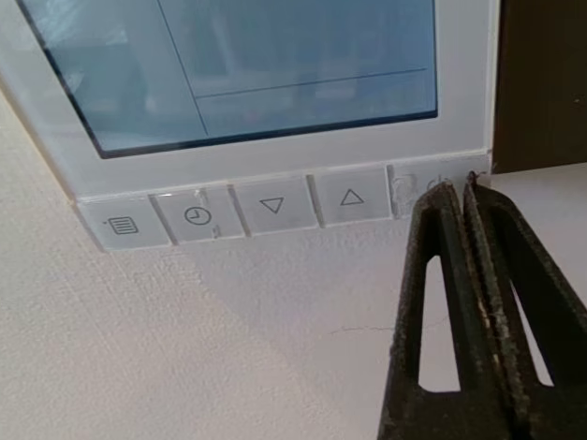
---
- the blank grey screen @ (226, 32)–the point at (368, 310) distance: 97 millimetres
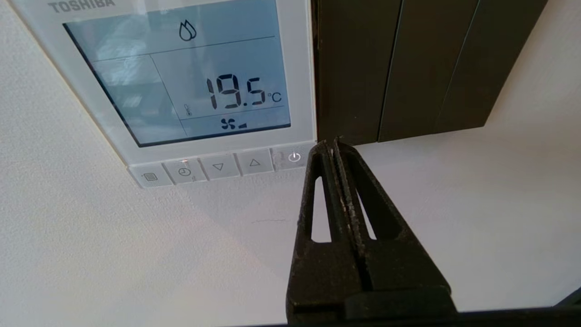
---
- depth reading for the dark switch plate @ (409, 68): 119 millimetres
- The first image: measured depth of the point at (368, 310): 175 millimetres
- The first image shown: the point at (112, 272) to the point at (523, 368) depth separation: 89 millimetres
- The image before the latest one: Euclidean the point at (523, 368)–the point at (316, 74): 61 millimetres
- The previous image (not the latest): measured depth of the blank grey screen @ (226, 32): 105 millimetres
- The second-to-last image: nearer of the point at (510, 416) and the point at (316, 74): The point at (510, 416)
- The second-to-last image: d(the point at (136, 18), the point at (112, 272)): 83 millimetres
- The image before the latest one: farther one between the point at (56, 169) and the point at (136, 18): The point at (56, 169)
